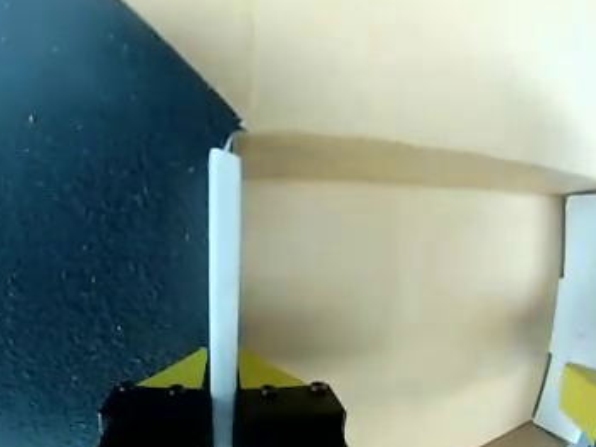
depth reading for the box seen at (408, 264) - 5.0 inches.
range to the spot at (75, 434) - 3.6 inches.
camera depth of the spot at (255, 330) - 4.3 inches.
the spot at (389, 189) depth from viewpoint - 4.9 inches.
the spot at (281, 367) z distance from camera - 4.5 inches.
